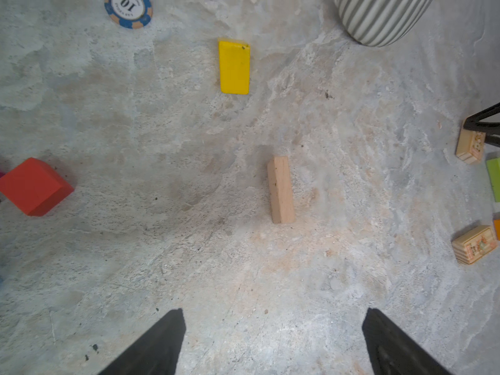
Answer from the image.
| the red block located at (x=33, y=186) horizontal offset from tool tip | 18.0 centimeters to the left |
| TCP lateral offset to the yellow block located at (x=233, y=67) | 3.7 centimeters to the left |
| the plain tan block located at (x=280, y=189) from gripper fingertips | 11.7 centimeters |
| distance camera to the red block located at (x=33, y=186) | 15.9 centimeters |
| the red block located at (x=33, y=186) offset above or below gripper aim (wrist camera) | 2.6 centimeters up |
